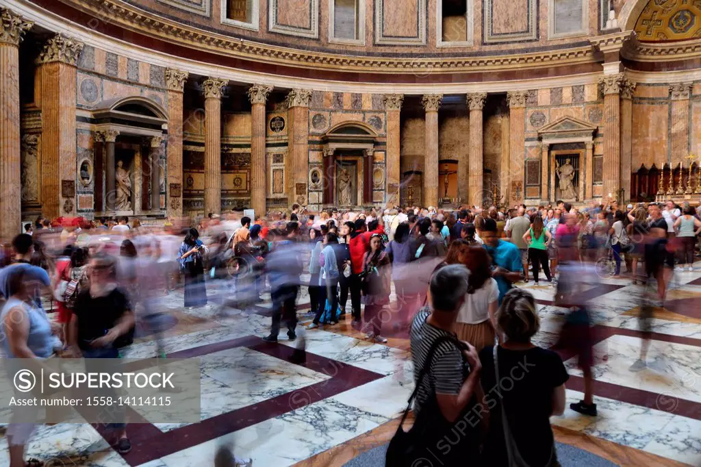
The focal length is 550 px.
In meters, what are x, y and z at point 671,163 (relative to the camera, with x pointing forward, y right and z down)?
(25.12, 14.63, -3.17)

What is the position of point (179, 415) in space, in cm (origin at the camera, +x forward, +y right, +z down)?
(554, -172, 183)

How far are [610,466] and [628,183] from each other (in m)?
23.6

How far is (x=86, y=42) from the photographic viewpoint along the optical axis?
18.7 m

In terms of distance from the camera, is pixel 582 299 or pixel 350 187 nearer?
pixel 582 299

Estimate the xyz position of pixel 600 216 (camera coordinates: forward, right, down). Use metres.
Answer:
(13.71, 6.21, -0.42)

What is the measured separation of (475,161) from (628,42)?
819 cm

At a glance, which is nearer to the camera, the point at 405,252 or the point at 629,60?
the point at 405,252

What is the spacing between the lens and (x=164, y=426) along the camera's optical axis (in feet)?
17.3

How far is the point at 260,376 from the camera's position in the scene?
6.62m

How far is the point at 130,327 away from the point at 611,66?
2457 centimetres

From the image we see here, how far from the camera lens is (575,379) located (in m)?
6.35

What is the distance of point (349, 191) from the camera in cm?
2666

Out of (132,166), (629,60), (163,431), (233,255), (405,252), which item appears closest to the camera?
(163,431)

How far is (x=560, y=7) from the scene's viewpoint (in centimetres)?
2562

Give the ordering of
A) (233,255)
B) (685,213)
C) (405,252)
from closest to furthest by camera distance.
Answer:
(405,252)
(233,255)
(685,213)

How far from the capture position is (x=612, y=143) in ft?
78.7

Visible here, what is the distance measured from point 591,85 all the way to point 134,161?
65.5ft

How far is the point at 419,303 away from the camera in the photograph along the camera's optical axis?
753 cm

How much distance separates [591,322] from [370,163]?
21.0 metres

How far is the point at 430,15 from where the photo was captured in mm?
26859

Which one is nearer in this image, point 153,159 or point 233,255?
point 233,255

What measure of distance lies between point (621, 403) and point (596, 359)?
4.94ft
